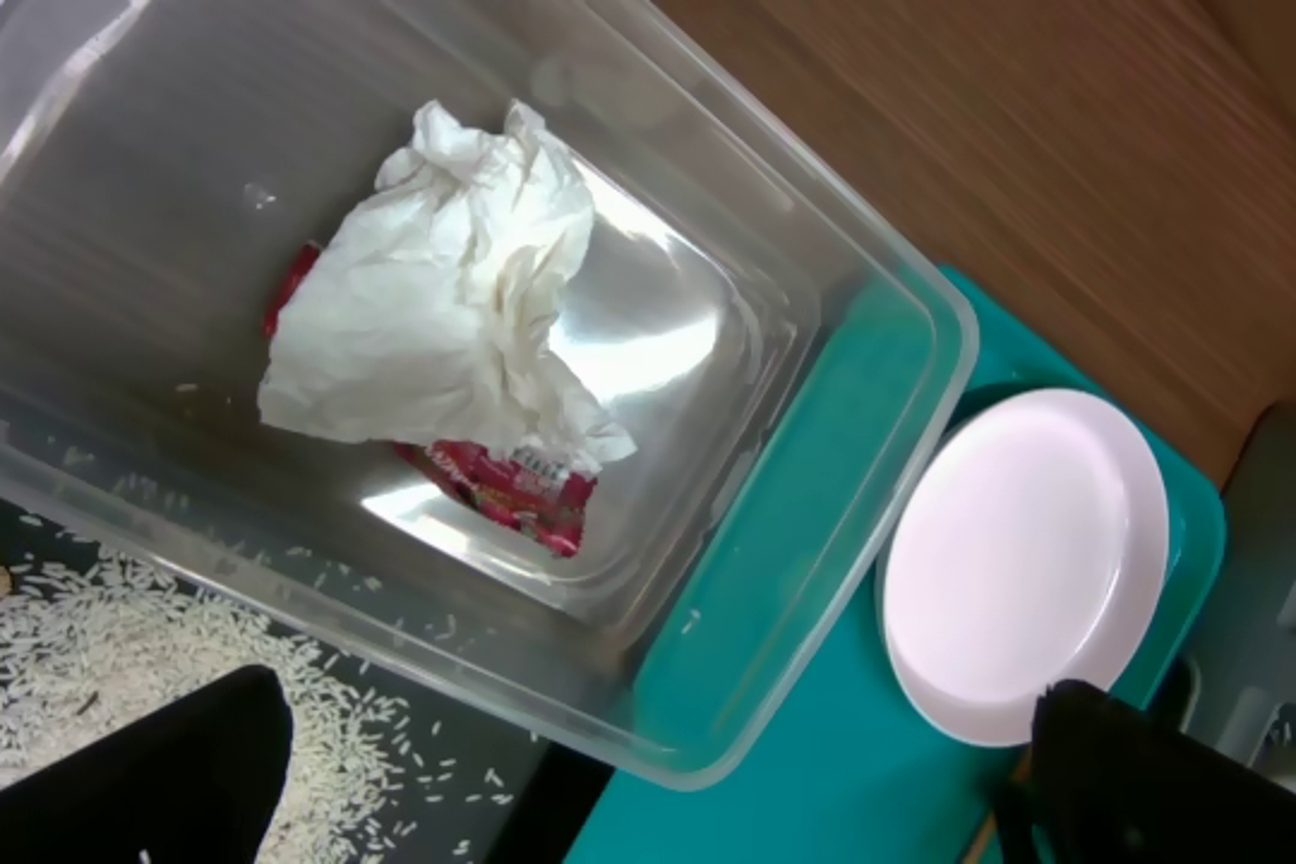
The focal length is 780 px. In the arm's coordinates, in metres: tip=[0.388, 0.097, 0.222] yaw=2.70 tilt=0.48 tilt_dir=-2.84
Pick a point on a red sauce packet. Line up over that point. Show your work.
Red sauce packet: at (505, 481)
Where the gripper would land: (473, 462)
Error right in the image ≈ 0.011 m
Error up in the image ≈ -0.008 m
Image right, in the arm's axes = (cos(yaw), sin(yaw)) = (cos(2.70), sin(2.70)) = (-0.904, 0.427)
Image up, in the arm's axes = (-sin(yaw), cos(yaw)) = (-0.427, -0.904)
Move = error right × image right + error up × image up = 0.011 × (-0.904, 0.427) + (-0.008) × (-0.427, -0.904) = (-0.007, 0.012) m
Goal = tip + move = (0.388, 0.097) + (-0.007, 0.012) = (0.381, 0.109) m
Distance to move = √((-0.007)² + 0.012²) = 0.014 m
Lined up to begin with (within 0.02 m)? 0.014 < 0.02, so yes
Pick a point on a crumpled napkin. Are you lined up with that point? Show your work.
Crumpled napkin: at (459, 274)
Where the gripper would land: (473, 462)
Error right in the image ≈ -0.002 m
Error up in the image ≈ 0.063 m
Image right, in the arm's axes = (cos(yaw), sin(yaw)) = (cos(2.70), sin(2.70)) = (-0.904, 0.427)
Image up, in the arm's axes = (-sin(yaw), cos(yaw)) = (-0.427, -0.904)
Move = error right × image right + error up × image up = -0.002 × (-0.904, 0.427) + 0.063 × (-0.427, -0.904) = (-0.025, -0.058) m
Goal = tip + move = (0.388, 0.097) + (-0.025, -0.058) = (0.363, 0.039) m
Distance to move = √((-0.025)² + (-0.058)²) = 0.063 m
Lined up (within 0.02 m)? 0.063 ≥ 0.02, so no
